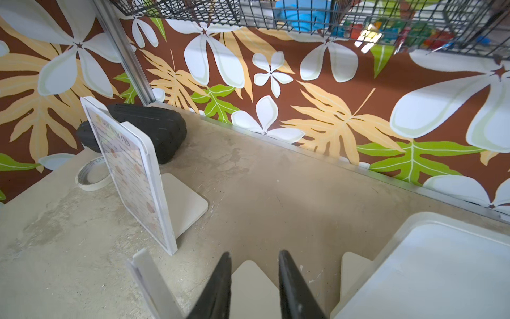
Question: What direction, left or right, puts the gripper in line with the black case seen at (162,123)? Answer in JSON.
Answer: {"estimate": "left"}

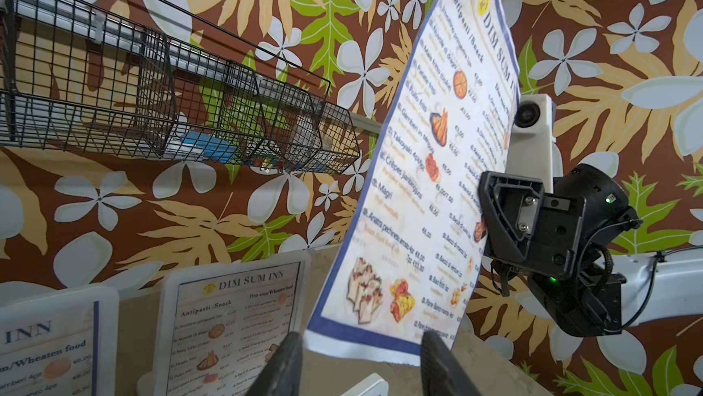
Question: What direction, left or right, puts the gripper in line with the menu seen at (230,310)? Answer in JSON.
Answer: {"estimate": "left"}

